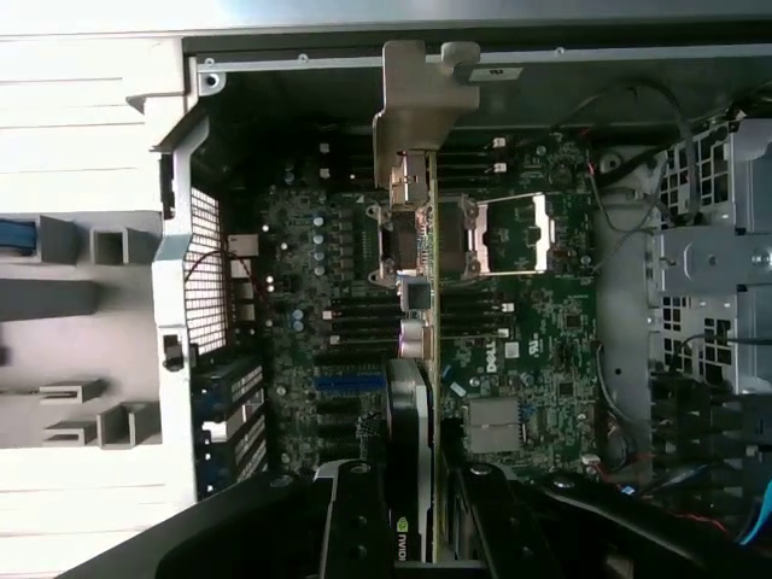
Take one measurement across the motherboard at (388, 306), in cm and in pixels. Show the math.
True size: about 30.5 cm
Opposite edges: (234, 306), (595, 306)
Size in pixels = 595 - 234 = 361 px
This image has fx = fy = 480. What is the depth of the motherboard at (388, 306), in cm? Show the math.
Distance from the camera = focal length * true size / size in pixels = 480 * 30.5 / 361 = 40.6 cm
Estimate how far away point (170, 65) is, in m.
0.25
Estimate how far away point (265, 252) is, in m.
0.40
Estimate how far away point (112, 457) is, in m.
0.42
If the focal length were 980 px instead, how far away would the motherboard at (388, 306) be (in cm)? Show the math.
Distance from the camera = focal length * true size / size in pixels = 980 * 30.5 / 361 = 82.8 cm
